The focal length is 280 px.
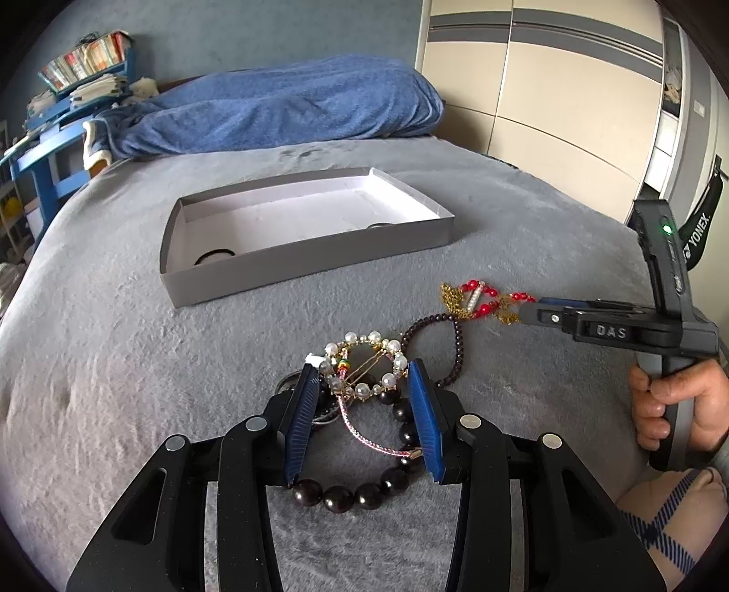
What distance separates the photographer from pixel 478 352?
0.192 metres

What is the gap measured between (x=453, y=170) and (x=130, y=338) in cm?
71.1

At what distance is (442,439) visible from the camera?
2.80 inches

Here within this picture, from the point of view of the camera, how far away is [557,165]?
3.326 ft

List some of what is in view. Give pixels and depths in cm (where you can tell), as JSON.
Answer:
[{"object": "blue blanket", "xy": [283, 107], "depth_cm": 77.5}, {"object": "thin dark-red bead bracelet", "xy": [458, 337]}, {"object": "large dark bead bracelet", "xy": [360, 490]}, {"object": "shallow grey box", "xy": [301, 260], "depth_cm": 22.9}, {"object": "pearl bracelet", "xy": [365, 360]}, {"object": "dark ring", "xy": [214, 256]}]

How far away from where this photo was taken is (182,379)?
15.3 cm

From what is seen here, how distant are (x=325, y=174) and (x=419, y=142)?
71.2cm

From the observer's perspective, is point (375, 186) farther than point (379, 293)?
Yes

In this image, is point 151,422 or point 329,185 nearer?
point 151,422

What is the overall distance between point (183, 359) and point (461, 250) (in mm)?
296

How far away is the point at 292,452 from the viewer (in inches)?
2.81

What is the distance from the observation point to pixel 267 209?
1.130 ft

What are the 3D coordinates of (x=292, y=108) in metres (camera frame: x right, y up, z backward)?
(-0.252, 0.678, -0.792)

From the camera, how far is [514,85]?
1.012 m

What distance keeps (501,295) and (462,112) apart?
1.745m

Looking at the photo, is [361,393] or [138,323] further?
[138,323]

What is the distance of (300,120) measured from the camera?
80.8 centimetres

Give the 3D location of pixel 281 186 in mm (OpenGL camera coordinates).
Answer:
(-116, 161, -356)
